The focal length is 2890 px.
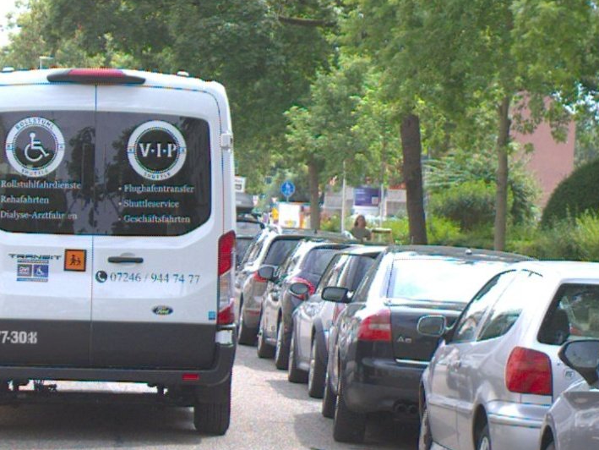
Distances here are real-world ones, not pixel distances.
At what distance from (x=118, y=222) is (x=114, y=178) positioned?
289mm

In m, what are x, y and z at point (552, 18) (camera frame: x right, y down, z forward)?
(2.94, -2.39, 34.03)

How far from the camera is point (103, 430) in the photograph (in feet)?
68.6

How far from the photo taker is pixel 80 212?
1887 centimetres

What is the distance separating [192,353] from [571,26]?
1539cm

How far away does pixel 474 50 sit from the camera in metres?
37.9

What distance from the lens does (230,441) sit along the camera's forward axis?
19.9 m

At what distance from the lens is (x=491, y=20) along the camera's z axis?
125 ft

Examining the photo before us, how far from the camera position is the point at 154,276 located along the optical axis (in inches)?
744

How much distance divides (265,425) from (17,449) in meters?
3.43

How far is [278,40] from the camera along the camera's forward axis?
5799cm

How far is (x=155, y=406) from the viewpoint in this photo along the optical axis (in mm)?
19947

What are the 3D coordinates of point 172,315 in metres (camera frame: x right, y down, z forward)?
(-0.82, 0.58, 18.88)

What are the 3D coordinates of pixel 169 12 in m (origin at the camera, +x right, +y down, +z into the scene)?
(-2.87, -4.65, 63.68)

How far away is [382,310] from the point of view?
21.4m
